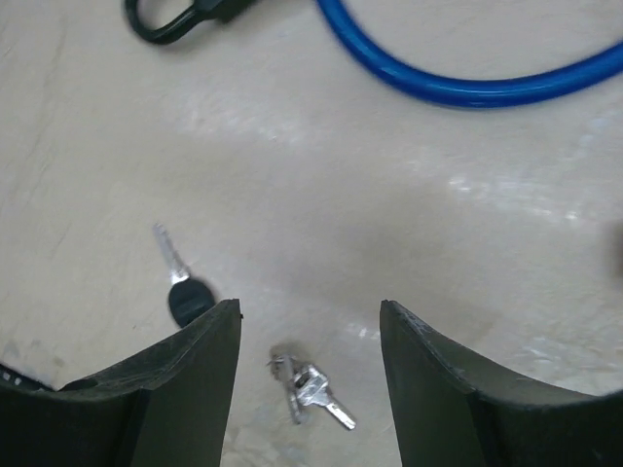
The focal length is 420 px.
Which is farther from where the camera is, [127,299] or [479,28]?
[127,299]

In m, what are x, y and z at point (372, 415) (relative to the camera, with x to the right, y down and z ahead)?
(0.031, 0.094, 0.215)

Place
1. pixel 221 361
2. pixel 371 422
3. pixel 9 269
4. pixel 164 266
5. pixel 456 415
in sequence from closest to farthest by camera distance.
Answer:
1. pixel 456 415
2. pixel 221 361
3. pixel 371 422
4. pixel 164 266
5. pixel 9 269

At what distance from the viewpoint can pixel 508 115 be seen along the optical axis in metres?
0.190

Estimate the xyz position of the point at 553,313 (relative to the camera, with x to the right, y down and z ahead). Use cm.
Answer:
(11.1, 3.7, 19.2)

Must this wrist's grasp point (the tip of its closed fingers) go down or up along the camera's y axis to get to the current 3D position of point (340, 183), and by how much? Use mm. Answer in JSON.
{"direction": "up", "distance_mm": 53}

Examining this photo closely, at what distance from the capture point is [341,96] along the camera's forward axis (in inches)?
8.16

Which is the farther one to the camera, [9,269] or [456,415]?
[9,269]

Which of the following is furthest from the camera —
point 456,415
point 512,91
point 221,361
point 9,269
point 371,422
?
point 9,269

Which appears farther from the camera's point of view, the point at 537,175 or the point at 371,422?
the point at 371,422

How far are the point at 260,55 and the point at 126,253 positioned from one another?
0.132m

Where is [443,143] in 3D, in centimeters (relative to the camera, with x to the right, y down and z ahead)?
(6.2, -4.2, 19.8)

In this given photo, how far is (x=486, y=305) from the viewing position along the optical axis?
0.651 ft

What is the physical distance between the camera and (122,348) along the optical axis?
0.248 meters

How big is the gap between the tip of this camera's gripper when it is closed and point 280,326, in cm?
8.0

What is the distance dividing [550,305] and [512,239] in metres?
0.035

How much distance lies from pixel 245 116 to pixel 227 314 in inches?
5.12

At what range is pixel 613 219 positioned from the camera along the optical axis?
0.183m

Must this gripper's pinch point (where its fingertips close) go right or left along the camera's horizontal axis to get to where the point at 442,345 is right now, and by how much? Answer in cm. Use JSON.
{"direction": "right", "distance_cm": 3.1}

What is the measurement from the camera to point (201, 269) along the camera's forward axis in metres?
0.232

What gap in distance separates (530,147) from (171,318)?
203 mm

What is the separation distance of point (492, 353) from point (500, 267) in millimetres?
42

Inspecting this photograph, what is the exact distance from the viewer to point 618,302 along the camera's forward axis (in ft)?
0.606

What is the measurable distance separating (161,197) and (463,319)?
171 millimetres

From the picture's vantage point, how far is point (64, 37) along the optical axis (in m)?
0.241

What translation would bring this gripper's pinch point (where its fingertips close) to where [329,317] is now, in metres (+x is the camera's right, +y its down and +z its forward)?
(0.010, 0.015, 0.069)

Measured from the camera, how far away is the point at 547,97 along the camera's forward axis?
7.15 inches
